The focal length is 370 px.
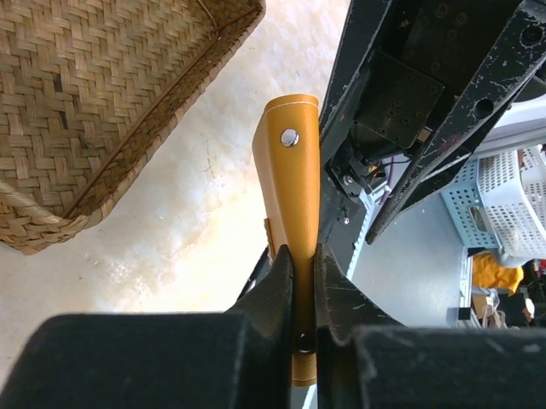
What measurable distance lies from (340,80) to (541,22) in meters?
0.087

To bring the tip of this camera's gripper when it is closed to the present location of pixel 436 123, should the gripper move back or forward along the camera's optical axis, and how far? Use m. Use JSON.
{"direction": "forward", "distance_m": 0.053}

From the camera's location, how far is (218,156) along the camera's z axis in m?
0.325

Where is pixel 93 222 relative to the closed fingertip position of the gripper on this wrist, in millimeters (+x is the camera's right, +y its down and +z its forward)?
(-96, -11, 28)

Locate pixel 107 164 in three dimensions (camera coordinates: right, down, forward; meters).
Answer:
(-0.105, -0.025, 0.247)

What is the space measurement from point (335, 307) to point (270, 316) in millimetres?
15

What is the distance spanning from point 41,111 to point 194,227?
0.124m

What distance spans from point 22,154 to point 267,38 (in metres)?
0.283

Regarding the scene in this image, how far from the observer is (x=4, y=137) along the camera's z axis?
209 mm

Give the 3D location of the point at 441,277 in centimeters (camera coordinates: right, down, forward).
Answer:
(33.3, 14.4, 69.7)

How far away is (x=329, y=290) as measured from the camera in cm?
9.4

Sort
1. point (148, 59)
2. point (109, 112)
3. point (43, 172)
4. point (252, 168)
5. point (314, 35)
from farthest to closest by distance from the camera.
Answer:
point (314, 35) > point (252, 168) > point (148, 59) > point (109, 112) > point (43, 172)

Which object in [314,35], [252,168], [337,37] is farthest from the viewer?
[337,37]

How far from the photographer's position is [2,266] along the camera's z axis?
20.1 cm

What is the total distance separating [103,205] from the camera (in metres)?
0.180

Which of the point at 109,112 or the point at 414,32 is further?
the point at 109,112

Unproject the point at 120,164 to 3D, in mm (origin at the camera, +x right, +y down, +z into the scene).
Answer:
(-88, -23, 224)

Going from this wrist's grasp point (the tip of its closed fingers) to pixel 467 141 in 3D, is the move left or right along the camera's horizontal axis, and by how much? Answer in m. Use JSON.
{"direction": "right", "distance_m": 0.091}

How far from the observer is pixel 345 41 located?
0.178m

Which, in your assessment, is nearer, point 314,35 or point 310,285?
point 310,285

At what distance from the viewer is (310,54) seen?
478 mm

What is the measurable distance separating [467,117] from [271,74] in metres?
0.278

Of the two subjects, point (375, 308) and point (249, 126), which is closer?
point (375, 308)

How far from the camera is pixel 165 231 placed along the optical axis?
274mm

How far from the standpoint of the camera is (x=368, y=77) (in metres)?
0.208

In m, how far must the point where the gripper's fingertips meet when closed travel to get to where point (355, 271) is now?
0.326

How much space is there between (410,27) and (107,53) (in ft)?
0.656
